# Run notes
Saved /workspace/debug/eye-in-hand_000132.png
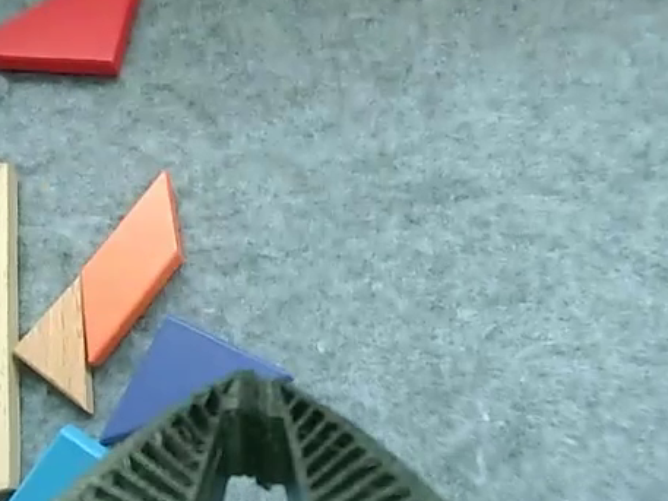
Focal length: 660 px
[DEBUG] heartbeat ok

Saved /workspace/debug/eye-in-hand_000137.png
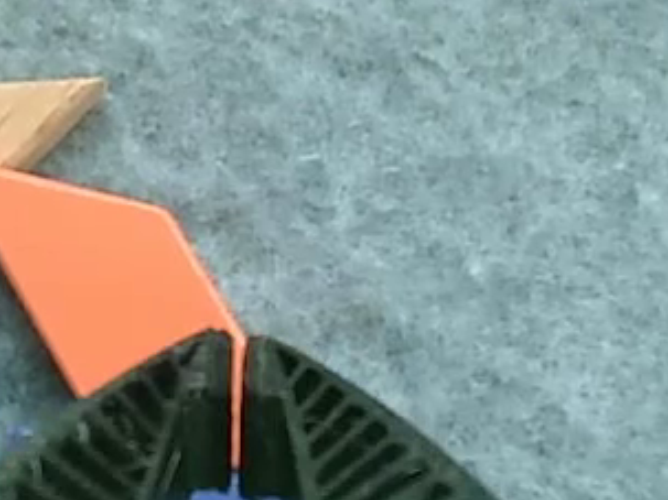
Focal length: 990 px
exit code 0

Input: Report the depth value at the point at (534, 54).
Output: about 7.1 inches
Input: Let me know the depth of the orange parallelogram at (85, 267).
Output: about 5.8 inches
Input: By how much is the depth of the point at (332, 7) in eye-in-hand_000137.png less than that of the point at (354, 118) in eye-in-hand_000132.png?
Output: 3.5 inches
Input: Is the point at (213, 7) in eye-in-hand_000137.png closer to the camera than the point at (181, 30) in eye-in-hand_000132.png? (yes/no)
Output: yes
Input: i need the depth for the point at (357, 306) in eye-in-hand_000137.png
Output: about 6.5 inches
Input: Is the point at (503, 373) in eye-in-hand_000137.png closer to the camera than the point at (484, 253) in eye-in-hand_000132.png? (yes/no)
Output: yes
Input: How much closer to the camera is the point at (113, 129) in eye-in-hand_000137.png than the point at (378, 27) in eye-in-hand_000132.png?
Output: 4.7 inches
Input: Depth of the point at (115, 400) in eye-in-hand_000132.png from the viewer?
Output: about 8.7 inches
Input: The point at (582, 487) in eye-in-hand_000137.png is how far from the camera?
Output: about 6.3 inches
